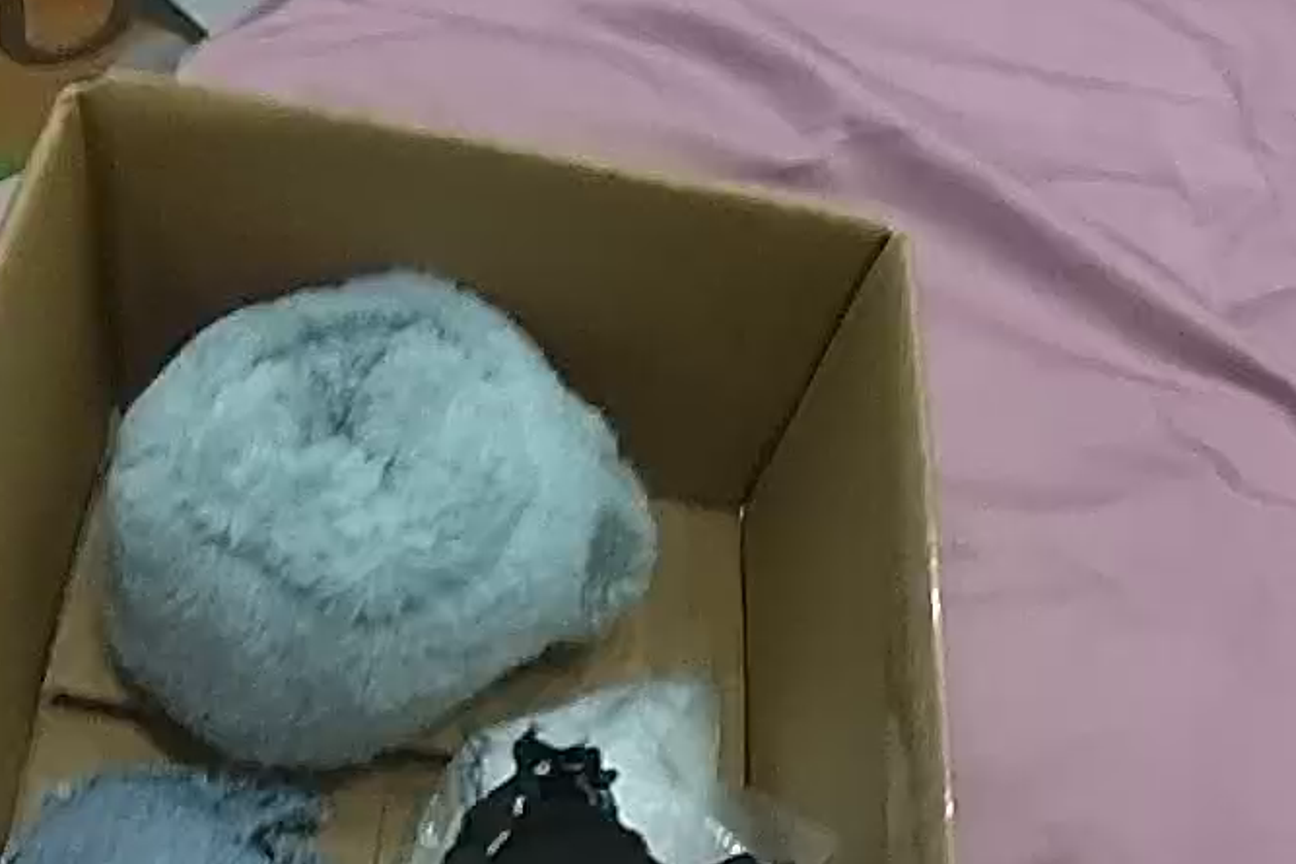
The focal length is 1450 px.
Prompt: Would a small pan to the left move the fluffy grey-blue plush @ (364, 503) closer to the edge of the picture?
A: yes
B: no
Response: B

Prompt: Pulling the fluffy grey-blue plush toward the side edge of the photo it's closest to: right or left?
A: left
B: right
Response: A

